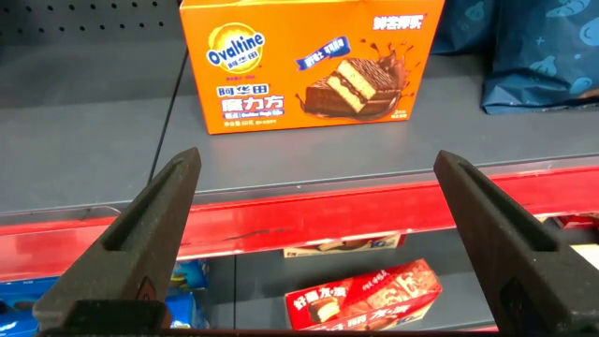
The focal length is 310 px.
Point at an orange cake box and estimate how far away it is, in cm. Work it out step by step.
Position in the image: (306, 64)
Opposite edges: (193, 66), (424, 66)
Apparent size = 424 - 193 = 231 px
True size ≈ 18.0 cm
Distance from the camera = focal length × true size / apparent size = 310 × 18.0 / 231 = 24.2 cm
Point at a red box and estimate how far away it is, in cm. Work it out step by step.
Position in the image: (384, 299)
Opposite edges: (291, 322), (439, 284)
Apparent size = √((439 - 291)² + (322 - 284)²) = 153 px
True size ≈ 24.7 cm
Distance from the camera = focal length × true size / apparent size = 310 × 24.7 / 153 = 50.0 cm
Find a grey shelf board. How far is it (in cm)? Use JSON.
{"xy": [271, 275], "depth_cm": 61.4}
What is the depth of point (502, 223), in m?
0.083
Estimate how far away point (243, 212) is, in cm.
21.9
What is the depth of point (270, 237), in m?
0.231
